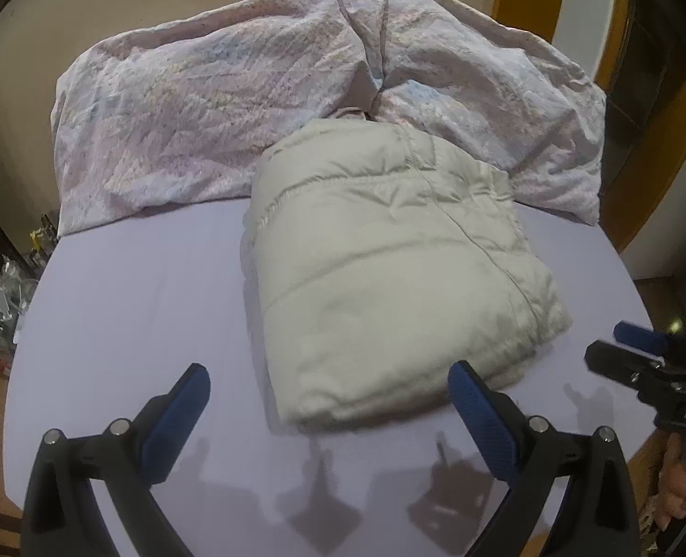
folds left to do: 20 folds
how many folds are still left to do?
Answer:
there are 20 folds left to do.
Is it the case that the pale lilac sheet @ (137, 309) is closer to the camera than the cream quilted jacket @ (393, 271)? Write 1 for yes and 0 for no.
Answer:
0
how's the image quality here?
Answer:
a bit soft and grainy
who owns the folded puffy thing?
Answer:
can't tell from a photo
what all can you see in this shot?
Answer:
a folded cream quilted item, a crumpled pastel-patterned cloth, a pale lilac surface, black gripper fingers with blue pads, and part of someone's hand.
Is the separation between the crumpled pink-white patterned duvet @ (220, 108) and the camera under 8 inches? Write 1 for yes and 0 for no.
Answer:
0
